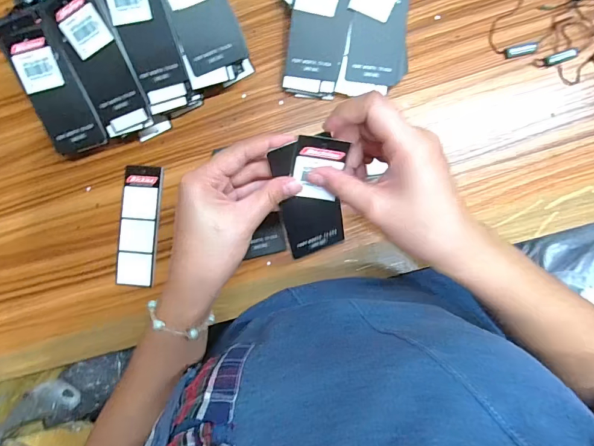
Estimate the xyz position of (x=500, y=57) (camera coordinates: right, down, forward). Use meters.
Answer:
(0.192, -0.159, 0.354)

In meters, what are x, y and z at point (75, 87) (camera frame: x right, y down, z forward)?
(-0.205, -0.125, 0.312)

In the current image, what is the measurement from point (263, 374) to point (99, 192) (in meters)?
0.261

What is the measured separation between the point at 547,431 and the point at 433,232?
10.7 centimetres

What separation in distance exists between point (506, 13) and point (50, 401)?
66.7 centimetres

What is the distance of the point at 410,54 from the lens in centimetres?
35.6

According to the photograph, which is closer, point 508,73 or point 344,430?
point 344,430

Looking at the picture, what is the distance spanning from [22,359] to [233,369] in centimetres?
27.3

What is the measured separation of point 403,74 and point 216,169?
0.723 ft

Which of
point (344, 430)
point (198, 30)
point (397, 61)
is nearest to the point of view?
point (344, 430)

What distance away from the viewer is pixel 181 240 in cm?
24.6

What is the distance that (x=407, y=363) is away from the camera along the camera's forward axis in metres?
0.220

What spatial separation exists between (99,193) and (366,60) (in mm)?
298

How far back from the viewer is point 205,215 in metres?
0.239

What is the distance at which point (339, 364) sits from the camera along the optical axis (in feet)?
0.757

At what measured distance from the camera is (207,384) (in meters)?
0.226

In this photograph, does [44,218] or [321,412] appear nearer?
[321,412]

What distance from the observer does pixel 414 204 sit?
0.745 ft

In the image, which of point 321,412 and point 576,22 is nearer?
point 321,412

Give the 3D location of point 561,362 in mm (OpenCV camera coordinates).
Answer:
(177, 93, 267)

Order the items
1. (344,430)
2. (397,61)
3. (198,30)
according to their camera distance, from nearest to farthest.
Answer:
(344,430) → (198,30) → (397,61)

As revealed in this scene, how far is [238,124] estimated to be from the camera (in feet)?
1.174

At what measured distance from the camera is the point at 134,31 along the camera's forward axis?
0.303m
